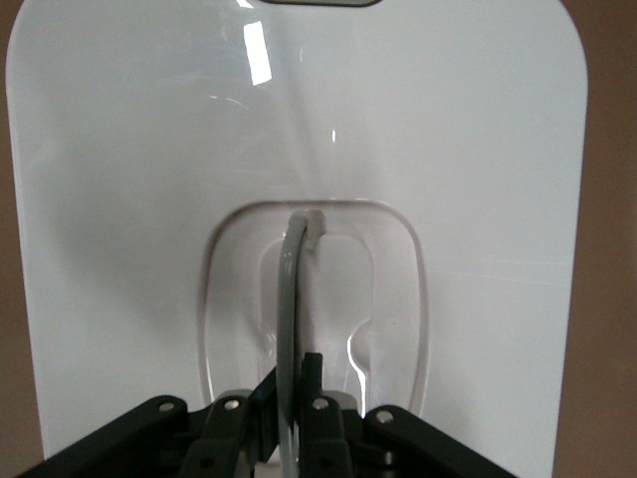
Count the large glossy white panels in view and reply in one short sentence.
There is one large glossy white panel.
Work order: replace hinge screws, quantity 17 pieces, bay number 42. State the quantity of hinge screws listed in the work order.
17 pieces
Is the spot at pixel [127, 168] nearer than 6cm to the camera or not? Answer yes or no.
no
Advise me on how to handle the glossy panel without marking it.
Touch it gently and keep hard or sharp edges from scraping its shiny surface.
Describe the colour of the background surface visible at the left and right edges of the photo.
The background surface is a plain brown.
